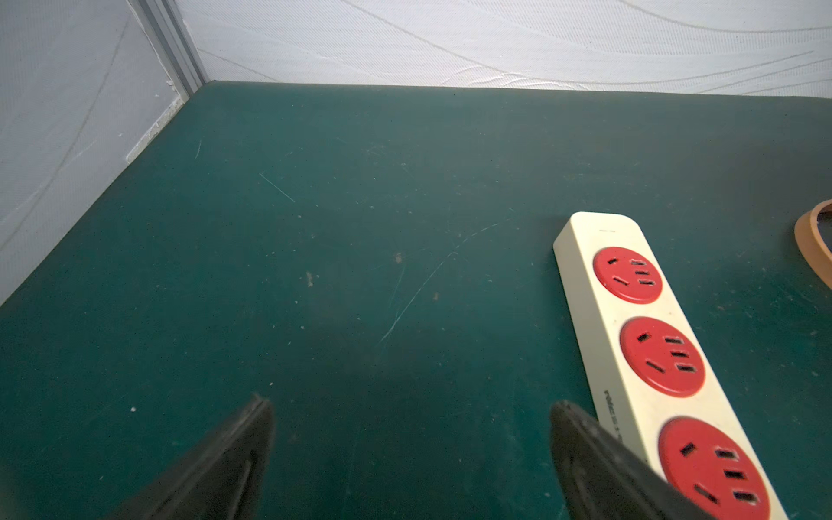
Question: How far forward along the approach axis does the cream power strip near (x=603, y=315) sit relative to the gripper's fingertips?
A. 3.0 cm B. 27.6 cm C. 13.1 cm D. 6.2 cm
Answer: D. 6.2 cm

Question: lateral delta fingertips to the cream power strip near (x=603, y=315)
A. left: 10.3 cm B. right: 10.3 cm
Answer: B. right: 10.3 cm

